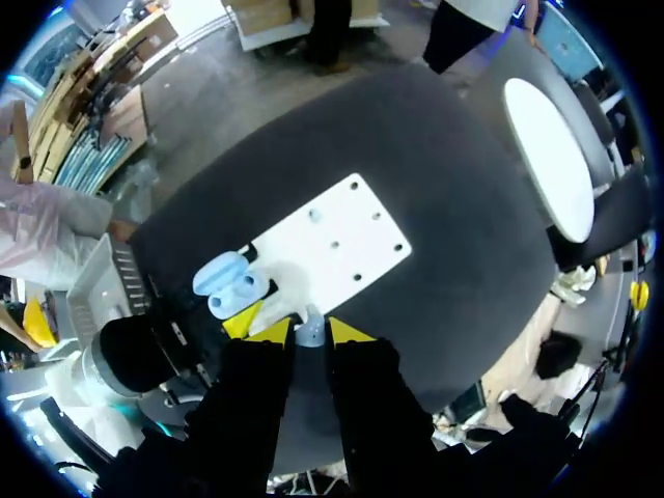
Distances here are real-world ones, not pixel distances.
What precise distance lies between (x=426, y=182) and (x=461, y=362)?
1.161ft

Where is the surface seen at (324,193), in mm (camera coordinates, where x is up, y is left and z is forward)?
(78, -8, 345)

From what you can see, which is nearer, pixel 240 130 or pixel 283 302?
pixel 283 302

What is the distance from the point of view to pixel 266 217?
1.157ft

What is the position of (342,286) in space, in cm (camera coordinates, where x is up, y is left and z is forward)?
(-6.9, -3.7, 33.1)

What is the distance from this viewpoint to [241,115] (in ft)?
3.872

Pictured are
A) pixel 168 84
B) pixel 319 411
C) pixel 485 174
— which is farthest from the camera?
pixel 168 84

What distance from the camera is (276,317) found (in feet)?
1.080

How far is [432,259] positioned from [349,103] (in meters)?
0.334

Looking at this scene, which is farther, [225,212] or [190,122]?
[190,122]

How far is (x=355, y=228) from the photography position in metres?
0.338

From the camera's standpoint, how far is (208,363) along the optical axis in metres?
0.323

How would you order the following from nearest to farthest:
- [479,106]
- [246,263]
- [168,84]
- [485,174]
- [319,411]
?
[246,263]
[319,411]
[485,174]
[479,106]
[168,84]

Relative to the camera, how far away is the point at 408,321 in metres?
0.327

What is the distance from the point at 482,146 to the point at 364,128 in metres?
0.278

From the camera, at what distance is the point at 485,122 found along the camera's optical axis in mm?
357

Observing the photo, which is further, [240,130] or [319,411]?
[240,130]

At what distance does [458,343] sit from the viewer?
12.52 inches

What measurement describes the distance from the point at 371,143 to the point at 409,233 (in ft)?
0.569

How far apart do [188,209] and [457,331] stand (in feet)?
1.804

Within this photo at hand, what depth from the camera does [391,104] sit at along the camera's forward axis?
368 millimetres

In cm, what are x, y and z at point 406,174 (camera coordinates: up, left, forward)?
(11.8, -15.3, 35.2)

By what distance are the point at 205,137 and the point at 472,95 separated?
6.481ft
